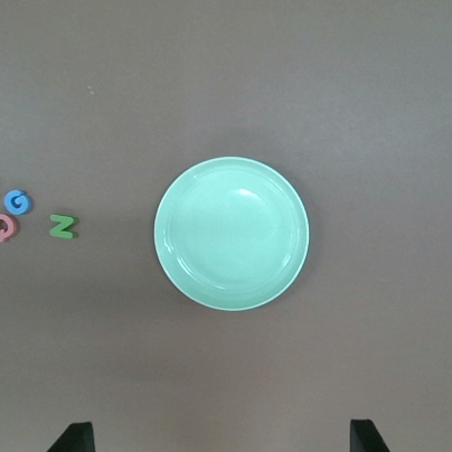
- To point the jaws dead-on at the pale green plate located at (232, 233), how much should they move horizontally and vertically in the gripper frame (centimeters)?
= left 1.0; up 6.0
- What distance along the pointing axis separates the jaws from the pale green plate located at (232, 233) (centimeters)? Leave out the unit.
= 42.2
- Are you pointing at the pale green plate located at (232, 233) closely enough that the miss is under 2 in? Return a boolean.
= False
